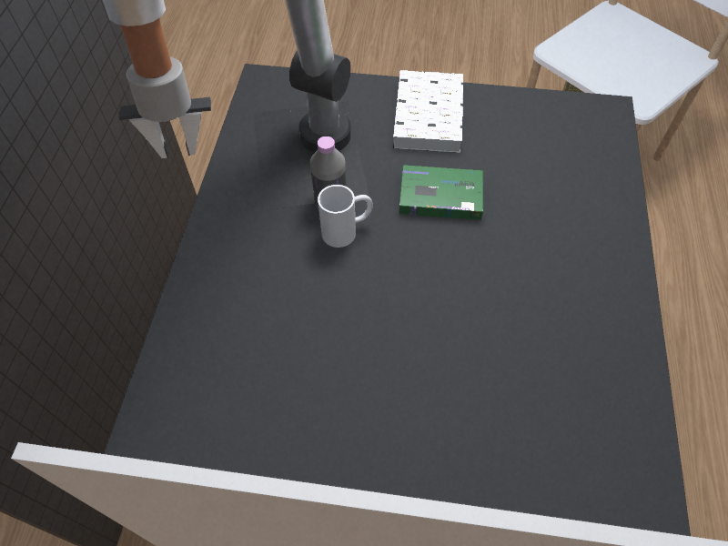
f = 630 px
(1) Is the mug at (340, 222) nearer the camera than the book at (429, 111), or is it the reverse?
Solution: The mug
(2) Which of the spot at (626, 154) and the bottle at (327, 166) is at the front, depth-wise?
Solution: The bottle at (327, 166)
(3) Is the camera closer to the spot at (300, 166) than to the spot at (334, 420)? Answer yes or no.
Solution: No
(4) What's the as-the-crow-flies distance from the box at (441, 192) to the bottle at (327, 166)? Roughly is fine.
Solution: 24 centimeters
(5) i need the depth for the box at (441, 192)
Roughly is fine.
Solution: 122 centimeters
